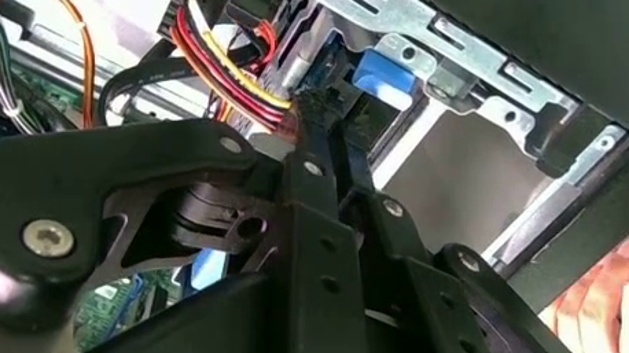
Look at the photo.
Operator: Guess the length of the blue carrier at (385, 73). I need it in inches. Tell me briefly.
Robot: Maybe 0.6 inches.
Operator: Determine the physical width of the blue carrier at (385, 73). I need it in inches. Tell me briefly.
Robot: Approximately 0.4 inches.
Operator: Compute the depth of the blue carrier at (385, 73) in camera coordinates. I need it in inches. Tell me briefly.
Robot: It's 5.7 inches away.
